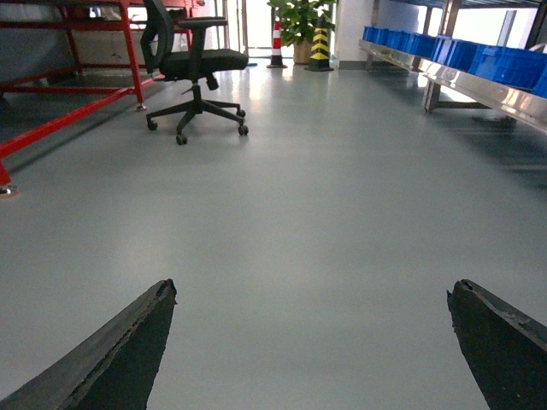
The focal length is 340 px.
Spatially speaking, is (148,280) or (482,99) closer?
(148,280)

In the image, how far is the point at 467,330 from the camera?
0.090m

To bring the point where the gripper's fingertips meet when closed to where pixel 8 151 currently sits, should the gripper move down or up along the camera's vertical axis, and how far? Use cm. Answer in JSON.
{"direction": "up", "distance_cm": 28.1}

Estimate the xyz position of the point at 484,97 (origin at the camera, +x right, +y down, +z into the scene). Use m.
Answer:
(0.972, -0.541, 1.619)

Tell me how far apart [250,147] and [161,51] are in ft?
2.241

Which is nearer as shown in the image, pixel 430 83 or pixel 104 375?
pixel 104 375

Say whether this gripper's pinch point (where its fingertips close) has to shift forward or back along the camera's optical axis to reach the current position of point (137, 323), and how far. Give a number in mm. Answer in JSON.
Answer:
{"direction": "back", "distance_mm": 21}

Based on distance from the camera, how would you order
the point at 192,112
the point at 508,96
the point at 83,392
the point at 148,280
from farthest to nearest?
the point at 192,112 > the point at 508,96 > the point at 148,280 > the point at 83,392

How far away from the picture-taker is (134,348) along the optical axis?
3.13 inches

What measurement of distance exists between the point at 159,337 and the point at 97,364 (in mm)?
23

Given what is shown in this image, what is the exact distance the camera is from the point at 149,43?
193.2 centimetres

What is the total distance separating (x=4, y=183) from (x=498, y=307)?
176.7cm

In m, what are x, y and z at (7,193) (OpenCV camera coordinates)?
(-1.121, -0.072, 1.391)

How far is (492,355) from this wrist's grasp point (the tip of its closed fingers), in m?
0.048

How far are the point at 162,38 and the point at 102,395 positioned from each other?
80.25 inches

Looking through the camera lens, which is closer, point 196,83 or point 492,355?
point 492,355

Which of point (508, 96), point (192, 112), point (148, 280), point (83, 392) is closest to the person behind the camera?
point (83, 392)

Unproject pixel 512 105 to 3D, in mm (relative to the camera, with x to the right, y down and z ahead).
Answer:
(973, -444, 1423)

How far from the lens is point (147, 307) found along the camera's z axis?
3.36 inches

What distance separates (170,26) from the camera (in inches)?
71.88

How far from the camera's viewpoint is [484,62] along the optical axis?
1.663 m

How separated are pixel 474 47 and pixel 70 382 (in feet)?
7.594

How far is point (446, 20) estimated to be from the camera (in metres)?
2.244

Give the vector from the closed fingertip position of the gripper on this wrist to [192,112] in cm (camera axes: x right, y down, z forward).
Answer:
(-54.0, -62.4, 196.8)

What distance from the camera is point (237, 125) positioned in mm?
2259

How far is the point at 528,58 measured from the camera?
4.829 ft

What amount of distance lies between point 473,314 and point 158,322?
8.2cm
